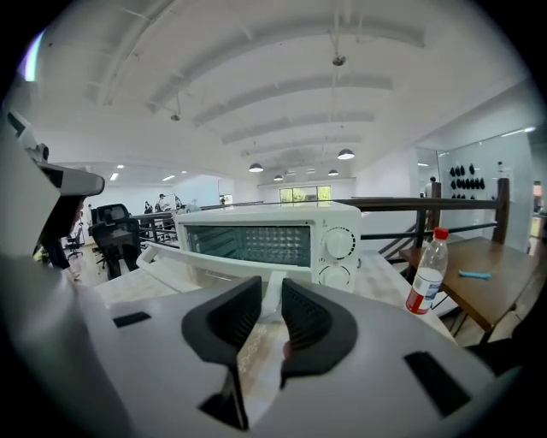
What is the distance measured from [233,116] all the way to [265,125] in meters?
1.038

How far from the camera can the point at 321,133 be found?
3.936m

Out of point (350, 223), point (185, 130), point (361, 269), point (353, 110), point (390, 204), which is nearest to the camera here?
point (350, 223)

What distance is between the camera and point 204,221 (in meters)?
0.263

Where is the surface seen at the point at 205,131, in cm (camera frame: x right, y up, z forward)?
(-235.3, 290.2, 362.7)

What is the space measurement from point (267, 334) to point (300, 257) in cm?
28.7

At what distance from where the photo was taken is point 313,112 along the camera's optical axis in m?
3.016

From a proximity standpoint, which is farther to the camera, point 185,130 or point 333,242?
point 185,130

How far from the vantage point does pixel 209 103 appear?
2466mm

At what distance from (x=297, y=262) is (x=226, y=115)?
4302 mm

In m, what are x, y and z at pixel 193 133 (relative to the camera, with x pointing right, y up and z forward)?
(-2.680, 2.730, 3.429)

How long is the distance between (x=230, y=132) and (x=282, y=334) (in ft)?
16.644

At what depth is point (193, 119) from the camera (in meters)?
2.865

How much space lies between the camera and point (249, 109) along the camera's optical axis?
9.691ft

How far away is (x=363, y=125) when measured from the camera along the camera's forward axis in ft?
10.238

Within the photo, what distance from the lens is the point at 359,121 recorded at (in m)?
3.035

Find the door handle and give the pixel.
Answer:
(171,256)
